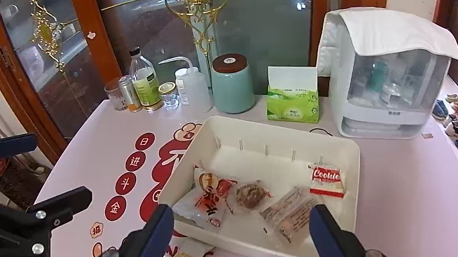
Query: open gripper how much for the green packet at <284, 106>?
[1] 134 mm
[2] 74 mm
Result: 2
Query: what length is the green packet at <284, 106>
[1] 173 mm
[2] 123 mm
Result: 2
Query: Nearer to camera: the green packet at <284, 106>, or the white appliance at <387, 59>?
[1] the white appliance
[2] the green packet
Result: 1
